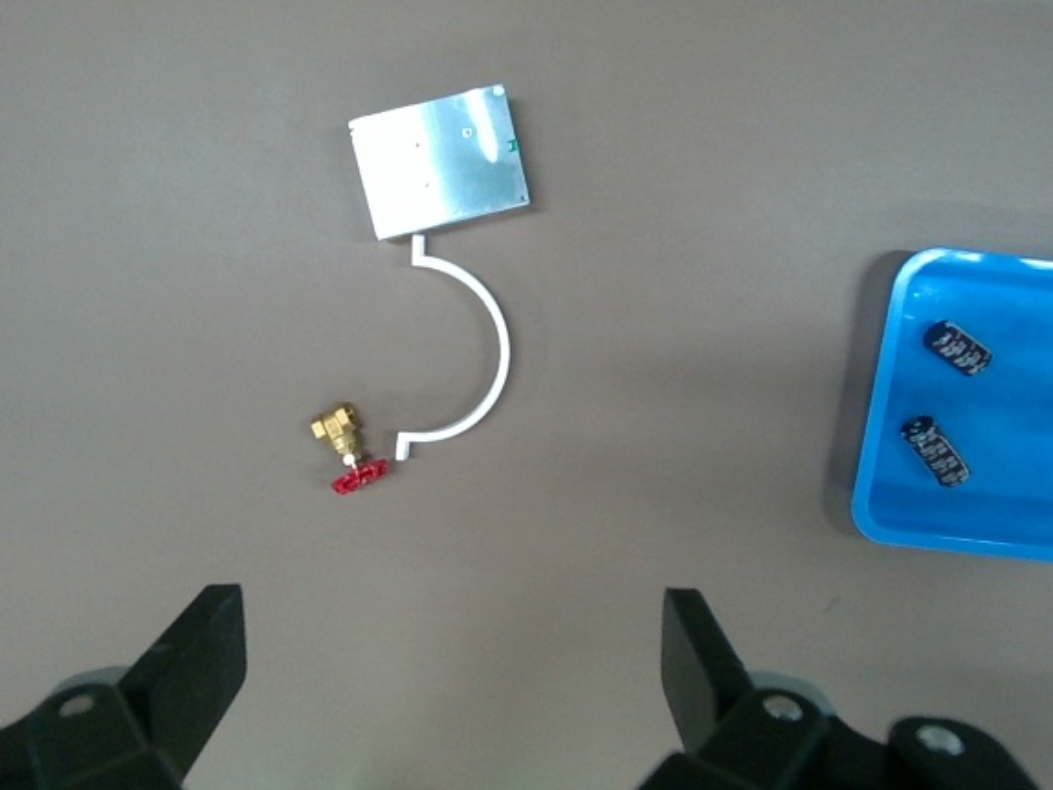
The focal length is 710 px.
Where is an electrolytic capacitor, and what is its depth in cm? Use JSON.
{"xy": [921, 431], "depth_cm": 62.0}
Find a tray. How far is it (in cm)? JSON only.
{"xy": [1008, 415], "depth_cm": 64.1}
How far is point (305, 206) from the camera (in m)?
0.621
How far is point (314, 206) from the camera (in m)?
0.621
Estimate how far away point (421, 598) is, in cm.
66.9
